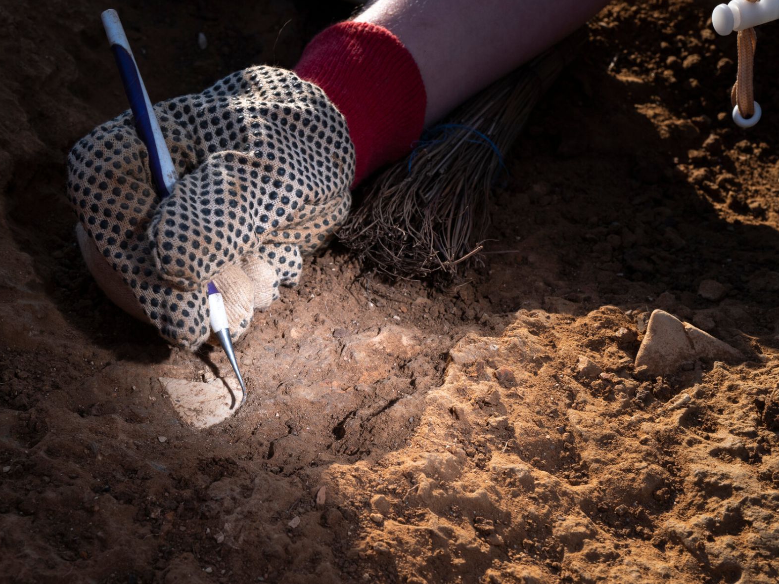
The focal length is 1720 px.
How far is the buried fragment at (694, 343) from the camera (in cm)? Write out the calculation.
Edges: (651, 314), (741, 359)
True size ≈ 4.0 cm
Apparent size = √((741 - 651)² + (359 - 314)²) = 101 px
Depth = focal length · true size / apparent size = 1720 · 4.0 / 101 = 68.1 cm
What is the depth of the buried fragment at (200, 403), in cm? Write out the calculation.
Edges: (164, 389), (240, 389)
True size ≈ 3.0 cm
Apparent size = 240 - 164 = 76 px
Depth = focal length · true size / apparent size = 1720 · 3.0 / 76 = 67.9 cm
